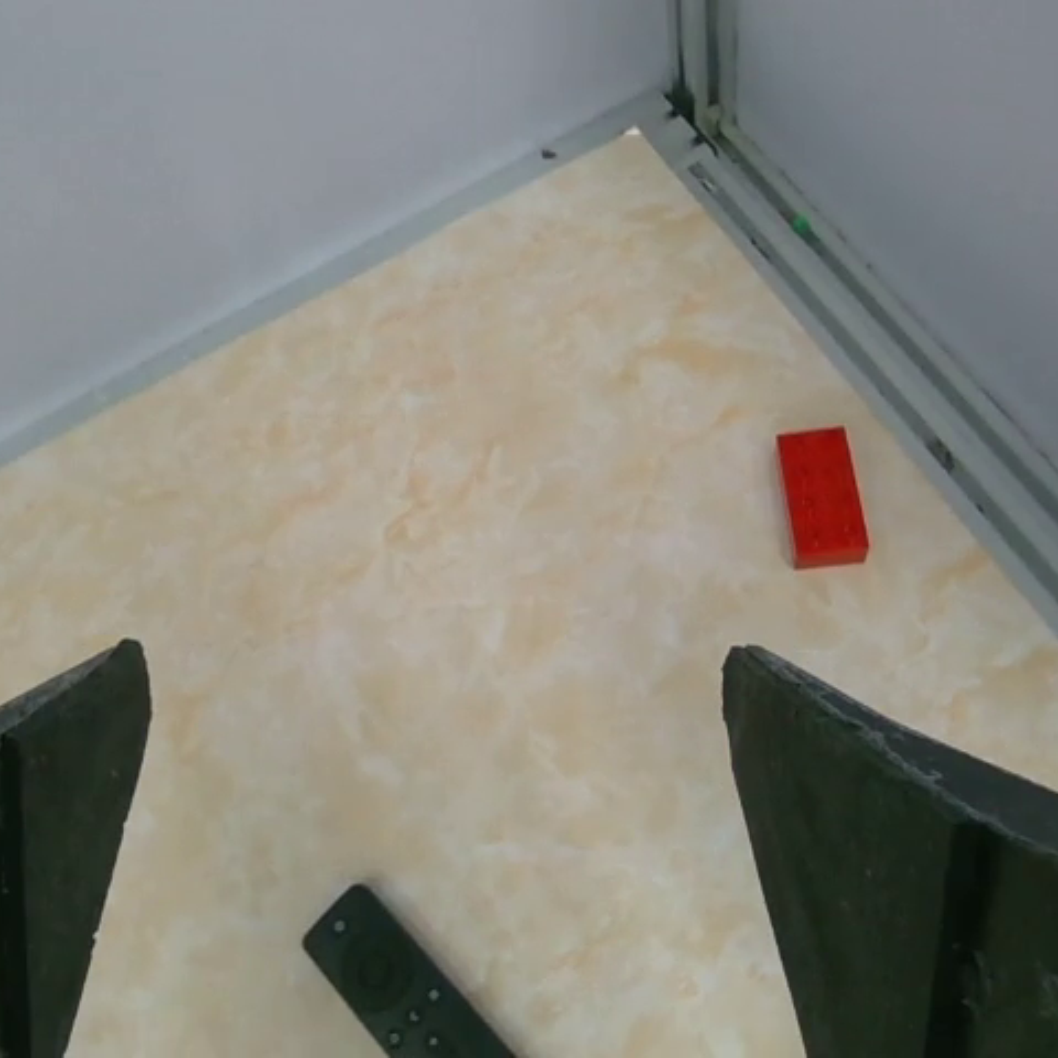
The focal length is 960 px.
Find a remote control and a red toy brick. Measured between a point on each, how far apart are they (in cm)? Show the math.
Remote control: at (351, 931), depth ≈ 41.9 cm
Red toy brick: at (812, 452), depth ≈ 45.0 cm
Gap across the image ≈ 30.2 cm
Depth gap = 45.0 − 41.9 = 3.1 cm
Total distance = √(gap across the image² + depth gap²) = √(30.2² + 3.1²) = 30.4 cm
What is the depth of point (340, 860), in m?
0.445
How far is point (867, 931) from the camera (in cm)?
9.9
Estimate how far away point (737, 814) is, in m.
0.411
